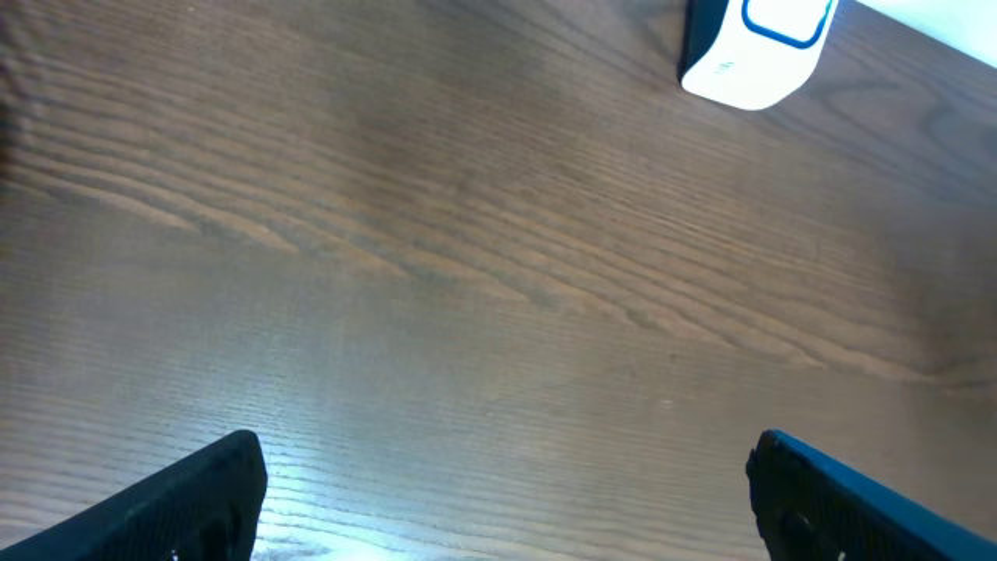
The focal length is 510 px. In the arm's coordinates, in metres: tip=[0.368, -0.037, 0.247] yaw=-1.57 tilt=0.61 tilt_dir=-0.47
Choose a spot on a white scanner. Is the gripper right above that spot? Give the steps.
White scanner: at (753, 38)
Spot straight below the gripper: (382, 360)
Gap right in the picture ≈ 0.246 m
Gap up in the picture ≈ 0.233 m
Picture right, in the arm's axes = (cos(yaw), sin(yaw)) = (cos(-1.57), sin(-1.57)) = (0.001, -1.000)
Picture up, in the arm's axes = (-sin(yaw), cos(yaw)) = (1.000, 0.001)
Move = gap right × picture right + gap up × picture up = 0.246 × (0.001, -1.000) + 0.233 × (1.000, 0.001) = (0.233, -0.246) m
Target = tip + move = (0.368, -0.037) + (0.233, -0.246) = (0.601, -0.283) m
Length of the move = √(0.233² + (-0.246)²) = 0.339 m
Lined up (within 0.02 m)? 0.339 ≥ 0.02, so no
